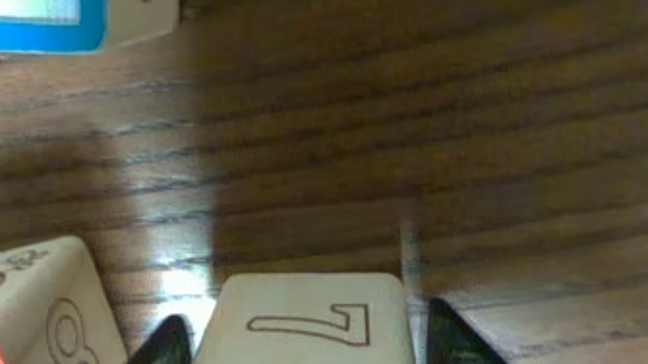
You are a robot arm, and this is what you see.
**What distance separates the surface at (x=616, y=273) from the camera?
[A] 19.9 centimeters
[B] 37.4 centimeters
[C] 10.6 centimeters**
[C] 10.6 centimeters

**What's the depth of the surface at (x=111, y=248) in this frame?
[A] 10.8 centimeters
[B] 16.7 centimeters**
[A] 10.8 centimeters

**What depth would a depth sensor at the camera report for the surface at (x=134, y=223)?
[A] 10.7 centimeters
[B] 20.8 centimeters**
[A] 10.7 centimeters

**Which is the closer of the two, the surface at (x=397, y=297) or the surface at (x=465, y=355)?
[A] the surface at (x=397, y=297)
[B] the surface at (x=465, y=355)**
[B] the surface at (x=465, y=355)

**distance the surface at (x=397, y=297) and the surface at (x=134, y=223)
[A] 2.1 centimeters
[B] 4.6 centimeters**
[B] 4.6 centimeters

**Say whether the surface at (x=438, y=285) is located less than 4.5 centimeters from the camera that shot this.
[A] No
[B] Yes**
[A] No

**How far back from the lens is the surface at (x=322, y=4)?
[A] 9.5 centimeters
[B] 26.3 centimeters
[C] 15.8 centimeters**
[A] 9.5 centimeters

